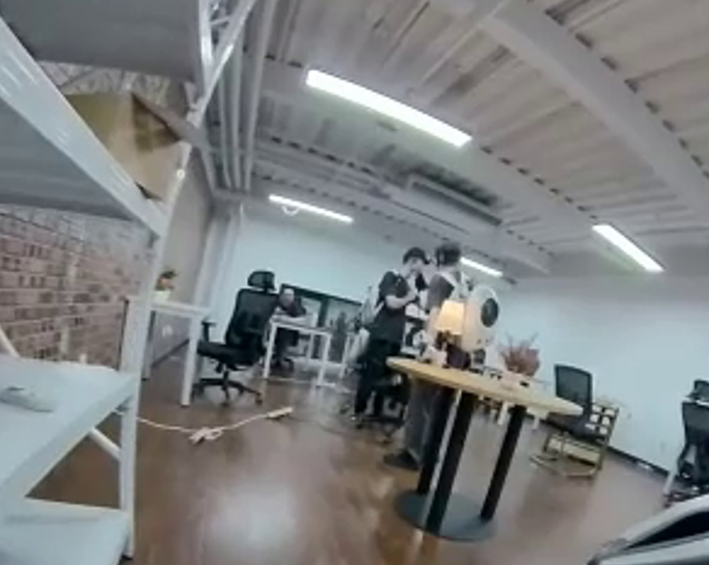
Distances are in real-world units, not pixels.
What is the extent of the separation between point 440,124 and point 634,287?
362.3 cm

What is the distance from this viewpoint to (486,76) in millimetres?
2745

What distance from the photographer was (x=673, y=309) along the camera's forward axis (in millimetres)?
3584

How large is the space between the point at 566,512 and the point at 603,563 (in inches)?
93.34

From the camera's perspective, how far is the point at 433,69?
2.472 metres

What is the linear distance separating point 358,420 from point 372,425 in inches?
5.93

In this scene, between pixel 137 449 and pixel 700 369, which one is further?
pixel 700 369

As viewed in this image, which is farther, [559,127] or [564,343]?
[564,343]

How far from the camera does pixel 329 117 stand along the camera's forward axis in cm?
365.5

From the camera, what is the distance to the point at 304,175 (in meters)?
4.931

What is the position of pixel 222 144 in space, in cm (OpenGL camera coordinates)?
(-148.6, 158.9, -427.8)

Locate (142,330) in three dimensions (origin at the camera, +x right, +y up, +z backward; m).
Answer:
(-0.595, -0.107, -0.994)

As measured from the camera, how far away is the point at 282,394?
374.4cm

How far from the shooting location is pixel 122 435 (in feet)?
3.067

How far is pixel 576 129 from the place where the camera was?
2.864m

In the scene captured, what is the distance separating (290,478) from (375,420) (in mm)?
1539

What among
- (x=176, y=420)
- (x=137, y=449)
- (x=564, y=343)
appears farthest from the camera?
(x=564, y=343)

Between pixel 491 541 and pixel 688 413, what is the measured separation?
229.3cm

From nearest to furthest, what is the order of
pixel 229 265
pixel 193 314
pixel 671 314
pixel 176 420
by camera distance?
pixel 176 420 → pixel 193 314 → pixel 671 314 → pixel 229 265

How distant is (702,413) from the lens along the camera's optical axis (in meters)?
1.987

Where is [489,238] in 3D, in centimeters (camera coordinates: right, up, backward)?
(189.6, 69.0, -519.6)

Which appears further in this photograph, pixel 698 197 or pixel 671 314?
pixel 671 314

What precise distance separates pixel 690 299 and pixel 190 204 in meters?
6.006
